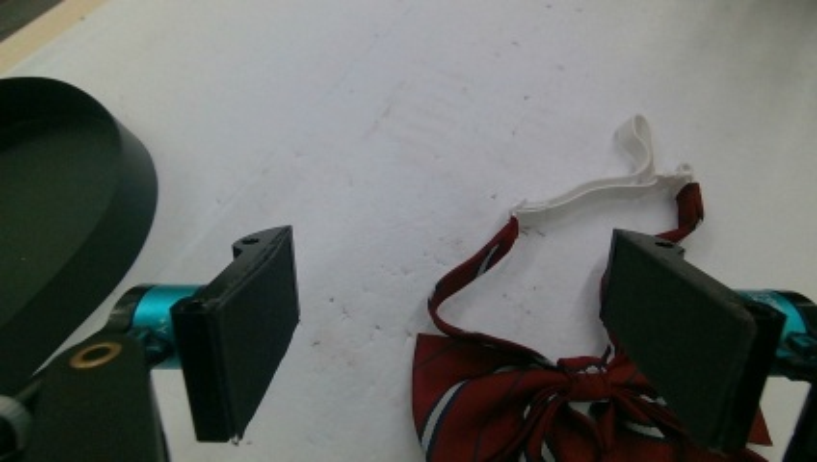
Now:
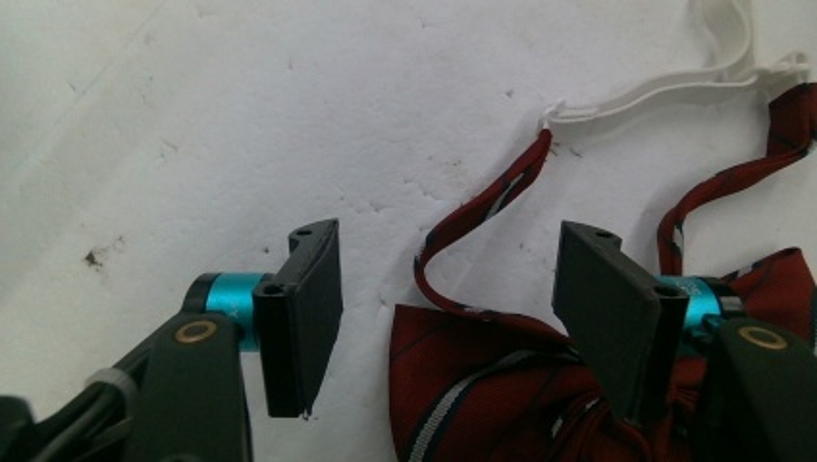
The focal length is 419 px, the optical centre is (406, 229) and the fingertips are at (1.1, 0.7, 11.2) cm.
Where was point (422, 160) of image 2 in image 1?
[436, 240]
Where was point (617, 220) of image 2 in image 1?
[572, 278]
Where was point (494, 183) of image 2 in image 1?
[480, 251]
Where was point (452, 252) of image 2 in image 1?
[457, 301]
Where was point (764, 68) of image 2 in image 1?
[660, 174]
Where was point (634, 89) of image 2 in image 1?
[573, 190]
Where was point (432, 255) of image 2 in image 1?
[441, 300]
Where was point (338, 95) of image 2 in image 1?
[380, 201]
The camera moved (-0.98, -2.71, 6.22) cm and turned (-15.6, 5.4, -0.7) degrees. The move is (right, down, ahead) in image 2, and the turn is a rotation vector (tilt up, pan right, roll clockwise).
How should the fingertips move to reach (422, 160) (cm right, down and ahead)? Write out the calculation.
Same point in image 1: (436, 240)
Lens distortion: small
With the camera's turn undone = (436, 240) rotated by (15.6, -5.4, 0.7) degrees = (397, 124)
Parallax in y = 124 − 160 = -36 px
Pixels from centre = 124 − 229 = -105 px
Depth = (focal length × move down − pixels from centre × move ahead) / parallax = (419 × (-2.71) − (-105) × 6.22) / (-36) = (-1135.49 − (-653.1)) / (-36) = -482.39 / (-36) = 13.4 cm
Right of the camera = (x − centre x) × depth / focal length = (422 − 406) × 13.4 / 419 = 0.5 cm
Down from the camera = (y − centre y) × depth / focal length = (160 − 229) × 13.4 / 419 = -2.2 cm
From the fingertips = (right, down, depth) − fingertips = (0.5, -2.2, 13.4) − (1.1, 0.7, 11.2) = (-0.6, -2.9, 2.2) cm
Between the fingers? no
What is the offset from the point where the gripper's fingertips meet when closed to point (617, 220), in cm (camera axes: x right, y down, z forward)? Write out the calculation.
Same point in image 1: (572, 278)
Lens distortion: small
With the camera's turn undone = (572, 278) rotated by (15.6, -5.4, 0.7) degrees = (528, 165)
Parallax in x = 528 − 617 = -89 px
Pixels from centre = 528 − 406 = 122 px
Depth = (focal length × move right − pixels from centre × move ahead) / parallax = (419 × (-0.98) − 122 × 6.22) / (-89) = (-410.62 − 758.84) / (-89) = -1169.46 / (-89) = 13.1 cm
Right of the camera = (x − centre x) × depth / focal length = (617 − 406) × 13.1 / 419 = 6.6 cm
Down from the camera = (y − centre y) × depth / focal length = (220 − 229) × 13.1 / 419 = -0.3 cm
From the fingertips = (right, down, depth) − fingertips = (6.6, -0.3, 13.1) − (1.1, 0.7, 11.2) = (5.5, -1.0, 1.9) cm
Between the fingers? no
